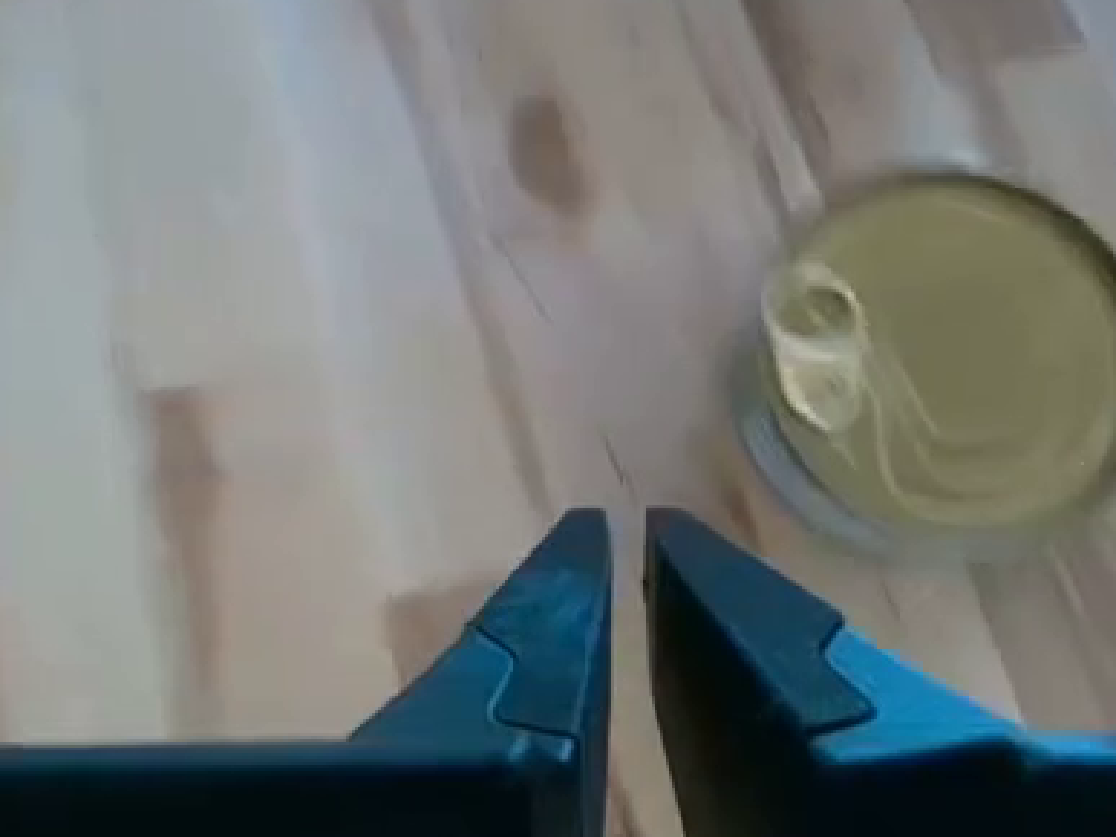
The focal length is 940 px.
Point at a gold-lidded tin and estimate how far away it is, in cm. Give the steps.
Pixel: (950, 367)
Opposite edges: (947, 171), (947, 555)
Apparent size = 555 − 171 = 384 px
Actual size ≈ 9.9 cm
Distance from the camera = focal length × actual size / apparent size = 940 × 9.9 / 384 = 24.2 cm
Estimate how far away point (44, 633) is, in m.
0.212
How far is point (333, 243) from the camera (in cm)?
23.7
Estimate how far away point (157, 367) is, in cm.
22.8
